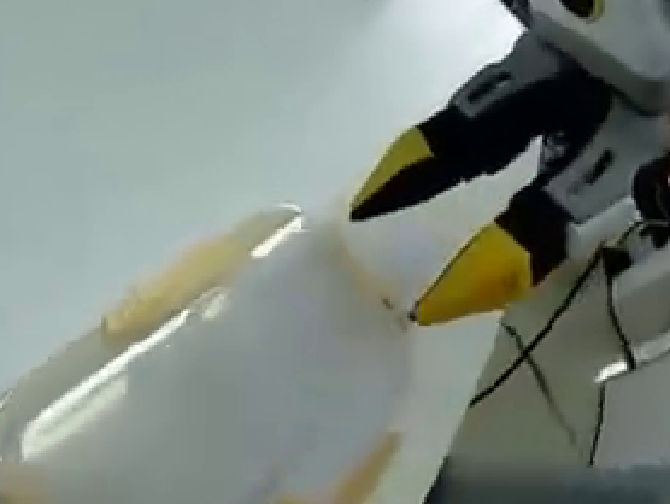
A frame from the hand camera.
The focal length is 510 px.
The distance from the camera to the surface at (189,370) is 235 millimetres.
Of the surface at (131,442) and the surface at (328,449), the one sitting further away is the surface at (328,449).
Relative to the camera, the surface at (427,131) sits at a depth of 233 millimetres.
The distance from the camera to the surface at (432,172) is 228 millimetres.
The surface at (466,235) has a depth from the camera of 476 millimetres.
